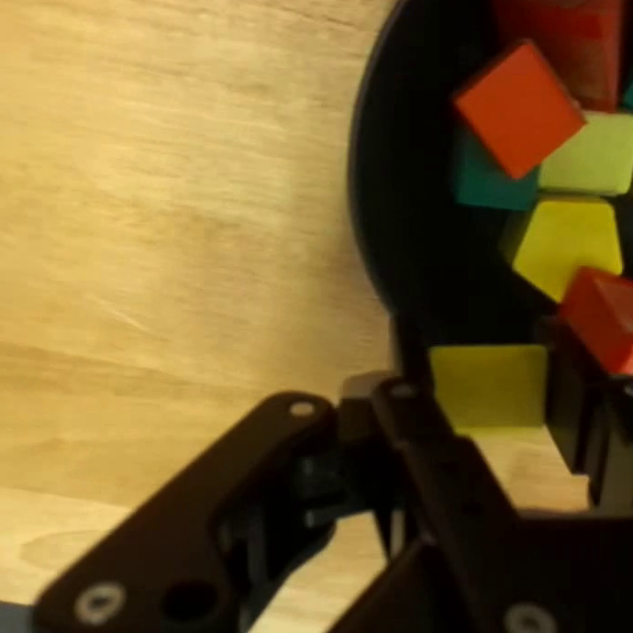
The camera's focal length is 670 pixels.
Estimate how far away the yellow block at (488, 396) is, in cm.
15.3
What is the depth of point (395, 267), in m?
0.232
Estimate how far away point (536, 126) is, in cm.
20.9
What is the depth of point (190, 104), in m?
0.261
